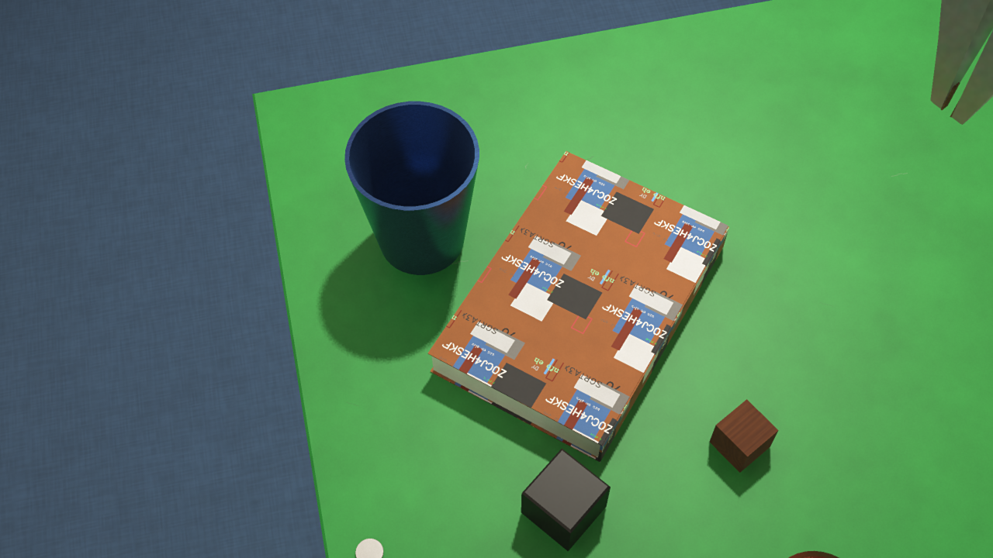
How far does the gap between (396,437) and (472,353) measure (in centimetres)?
7.7

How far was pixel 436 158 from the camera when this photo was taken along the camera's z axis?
85.1 centimetres

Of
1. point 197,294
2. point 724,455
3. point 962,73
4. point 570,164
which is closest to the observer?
point 962,73

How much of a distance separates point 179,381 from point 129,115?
485 millimetres

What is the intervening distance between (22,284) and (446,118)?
111.3 cm

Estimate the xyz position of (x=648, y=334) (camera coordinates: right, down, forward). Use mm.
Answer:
(104, 38, 809)

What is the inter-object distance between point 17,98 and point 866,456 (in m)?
1.54

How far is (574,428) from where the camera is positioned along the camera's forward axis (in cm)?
77.4

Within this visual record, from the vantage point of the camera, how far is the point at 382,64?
1.91m

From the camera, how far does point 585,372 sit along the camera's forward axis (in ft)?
2.61

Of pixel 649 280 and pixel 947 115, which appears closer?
pixel 649 280

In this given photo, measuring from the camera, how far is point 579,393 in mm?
787

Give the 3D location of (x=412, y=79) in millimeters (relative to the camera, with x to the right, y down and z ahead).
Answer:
(-68, -162, 960)

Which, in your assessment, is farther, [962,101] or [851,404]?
[851,404]

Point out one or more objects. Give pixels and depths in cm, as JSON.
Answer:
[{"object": "cube", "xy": [743, 435], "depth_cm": 77.1}, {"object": "cup", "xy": [415, 173], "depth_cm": 86.8}]

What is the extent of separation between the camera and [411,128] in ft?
2.72

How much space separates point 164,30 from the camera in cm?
195.1

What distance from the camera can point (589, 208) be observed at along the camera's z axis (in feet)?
2.83
